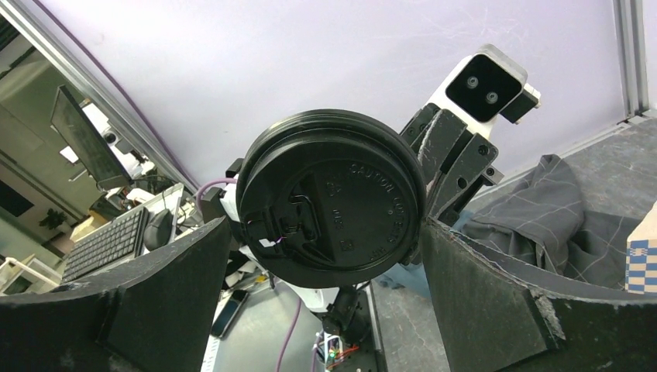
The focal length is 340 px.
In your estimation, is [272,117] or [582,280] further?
[272,117]

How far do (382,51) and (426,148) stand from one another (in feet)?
1.800

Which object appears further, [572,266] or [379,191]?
[572,266]

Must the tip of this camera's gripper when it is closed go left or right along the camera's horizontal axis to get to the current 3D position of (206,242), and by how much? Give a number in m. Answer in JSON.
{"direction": "left", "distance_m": 0.042}

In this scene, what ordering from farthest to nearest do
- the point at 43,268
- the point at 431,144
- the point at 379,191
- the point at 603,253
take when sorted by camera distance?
the point at 43,268 > the point at 603,253 > the point at 431,144 > the point at 379,191

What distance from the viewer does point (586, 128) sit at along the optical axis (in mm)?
805

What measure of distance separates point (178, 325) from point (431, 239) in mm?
94

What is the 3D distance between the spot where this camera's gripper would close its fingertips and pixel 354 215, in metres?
0.015

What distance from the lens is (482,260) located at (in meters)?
0.093

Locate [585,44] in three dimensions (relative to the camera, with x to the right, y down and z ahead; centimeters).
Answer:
(54.8, -30.2, 70.3)

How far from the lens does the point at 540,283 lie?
0.076m

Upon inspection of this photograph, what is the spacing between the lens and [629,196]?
24.15 inches

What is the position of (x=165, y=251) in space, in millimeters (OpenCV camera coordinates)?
(-49, 20, 102)

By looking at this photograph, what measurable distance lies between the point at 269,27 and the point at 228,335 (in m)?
0.790

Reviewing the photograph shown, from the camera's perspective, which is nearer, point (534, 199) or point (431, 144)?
point (431, 144)

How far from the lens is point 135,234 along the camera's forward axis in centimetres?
77.6

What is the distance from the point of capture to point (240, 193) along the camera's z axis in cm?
15.0

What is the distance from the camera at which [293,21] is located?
669 millimetres

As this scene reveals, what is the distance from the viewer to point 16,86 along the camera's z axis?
3930mm

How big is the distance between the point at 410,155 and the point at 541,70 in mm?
774

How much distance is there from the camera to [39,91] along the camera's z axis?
3.966 meters

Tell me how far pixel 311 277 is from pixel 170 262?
81 millimetres

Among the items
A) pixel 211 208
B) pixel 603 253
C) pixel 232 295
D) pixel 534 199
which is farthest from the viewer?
pixel 232 295

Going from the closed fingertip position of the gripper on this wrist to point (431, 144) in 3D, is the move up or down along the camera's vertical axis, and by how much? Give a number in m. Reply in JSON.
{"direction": "up", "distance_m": 0.045}

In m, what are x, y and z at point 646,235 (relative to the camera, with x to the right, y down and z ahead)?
(0.284, 0.043, 0.295)

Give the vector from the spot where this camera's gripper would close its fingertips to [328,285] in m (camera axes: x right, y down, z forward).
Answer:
(0.002, 0.031, 0.014)

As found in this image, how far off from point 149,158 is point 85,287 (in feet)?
2.693
